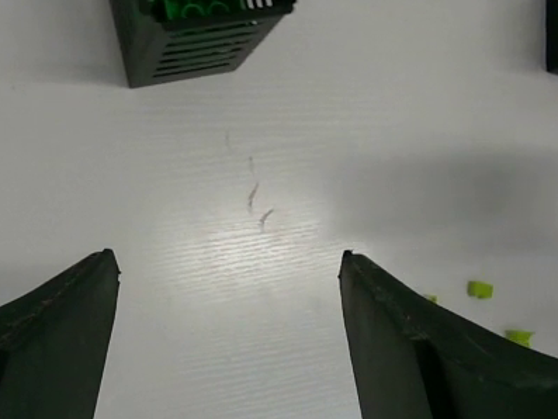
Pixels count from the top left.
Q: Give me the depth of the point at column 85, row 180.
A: 33.1 centimetres.
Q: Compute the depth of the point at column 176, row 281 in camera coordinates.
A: 34.6 centimetres.
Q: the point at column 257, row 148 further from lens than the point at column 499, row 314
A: Nope.
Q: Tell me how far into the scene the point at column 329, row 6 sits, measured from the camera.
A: 40.4 centimetres.
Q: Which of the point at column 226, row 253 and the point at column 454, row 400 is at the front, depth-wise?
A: The point at column 454, row 400.
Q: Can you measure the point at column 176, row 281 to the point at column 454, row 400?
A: 29.0 centimetres.
